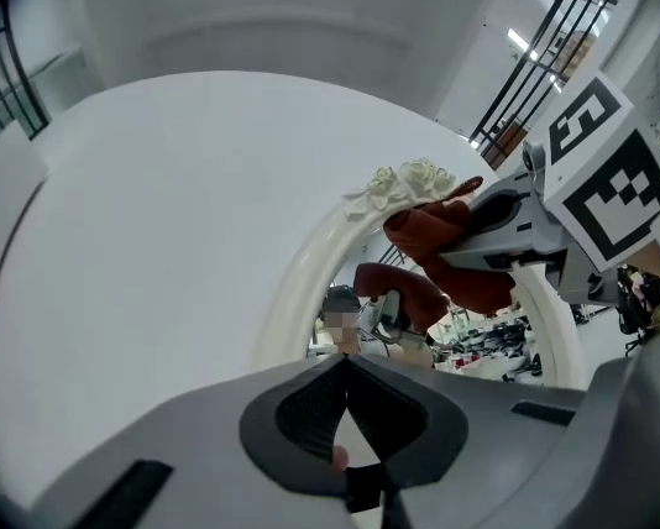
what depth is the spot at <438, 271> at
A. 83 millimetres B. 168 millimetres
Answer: B
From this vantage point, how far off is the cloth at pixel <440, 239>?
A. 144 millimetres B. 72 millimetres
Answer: A
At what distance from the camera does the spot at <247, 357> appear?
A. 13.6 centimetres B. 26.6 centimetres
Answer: A
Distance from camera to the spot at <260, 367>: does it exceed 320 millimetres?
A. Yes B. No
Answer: B
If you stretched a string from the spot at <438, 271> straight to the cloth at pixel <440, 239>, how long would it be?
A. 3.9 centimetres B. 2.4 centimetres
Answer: A
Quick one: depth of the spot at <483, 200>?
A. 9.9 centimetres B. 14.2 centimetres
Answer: B
